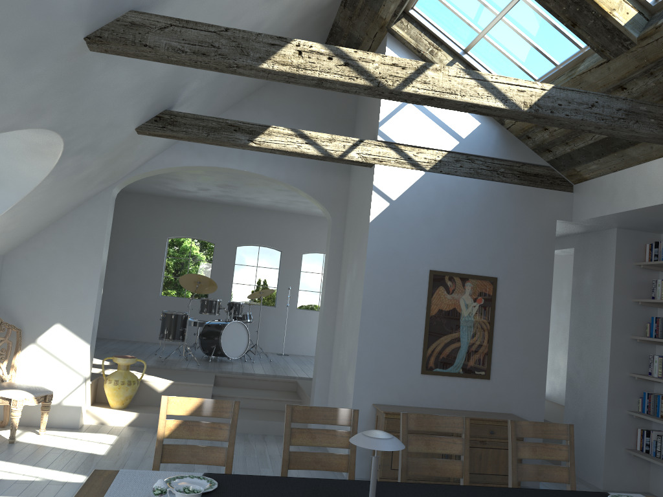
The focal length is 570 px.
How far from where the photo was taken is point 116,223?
11.5 m

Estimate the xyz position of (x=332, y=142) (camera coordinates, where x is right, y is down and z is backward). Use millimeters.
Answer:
(10, -1070, -5769)

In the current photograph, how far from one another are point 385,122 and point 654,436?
4.25m

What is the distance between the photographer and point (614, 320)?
6154 mm

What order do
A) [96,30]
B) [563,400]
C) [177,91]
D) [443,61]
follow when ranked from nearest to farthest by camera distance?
[96,30] < [177,91] < [443,61] < [563,400]

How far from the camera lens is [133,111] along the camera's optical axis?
5.03 meters

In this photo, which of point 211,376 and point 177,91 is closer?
point 177,91

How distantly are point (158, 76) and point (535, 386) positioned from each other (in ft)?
15.4

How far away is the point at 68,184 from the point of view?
5.62m

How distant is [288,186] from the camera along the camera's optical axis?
702 centimetres

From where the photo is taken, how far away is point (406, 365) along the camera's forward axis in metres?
5.71

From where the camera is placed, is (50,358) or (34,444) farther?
(50,358)

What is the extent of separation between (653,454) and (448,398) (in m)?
2.16

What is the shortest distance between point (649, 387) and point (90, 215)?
253 inches

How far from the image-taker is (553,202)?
6130 millimetres

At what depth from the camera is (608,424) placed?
6.05 metres

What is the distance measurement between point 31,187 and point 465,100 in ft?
12.5

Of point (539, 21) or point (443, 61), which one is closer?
point (539, 21)

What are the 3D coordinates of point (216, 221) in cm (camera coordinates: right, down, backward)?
(-237, -55, -1184)

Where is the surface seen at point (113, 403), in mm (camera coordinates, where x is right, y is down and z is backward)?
(-2556, 1819, -6735)

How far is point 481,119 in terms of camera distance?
19.9 ft

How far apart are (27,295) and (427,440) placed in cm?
481

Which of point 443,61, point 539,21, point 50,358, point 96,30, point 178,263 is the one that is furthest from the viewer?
point 178,263
